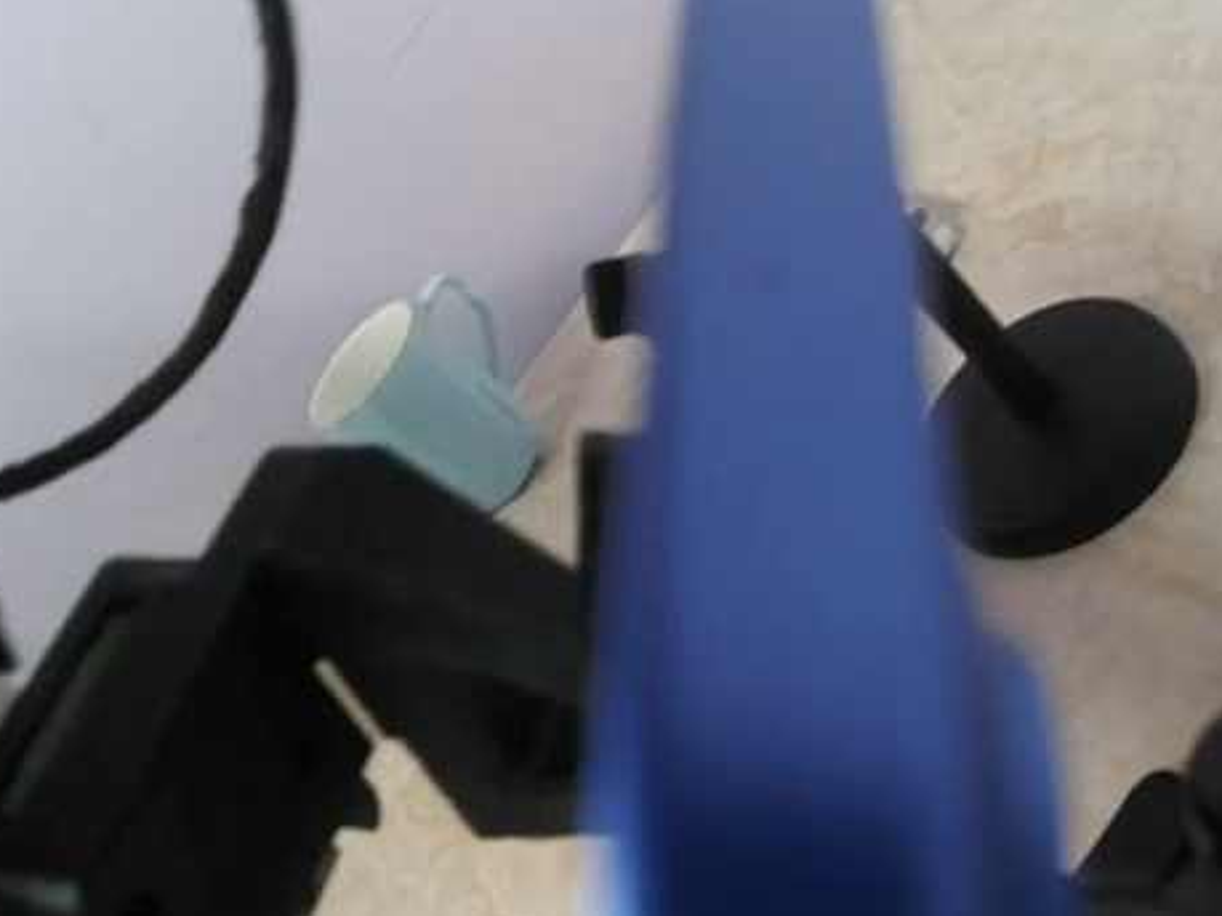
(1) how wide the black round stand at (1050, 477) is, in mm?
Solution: The black round stand at (1050, 477): about 96 mm.
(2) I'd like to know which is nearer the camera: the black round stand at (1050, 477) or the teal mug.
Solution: The black round stand, by the look of it.
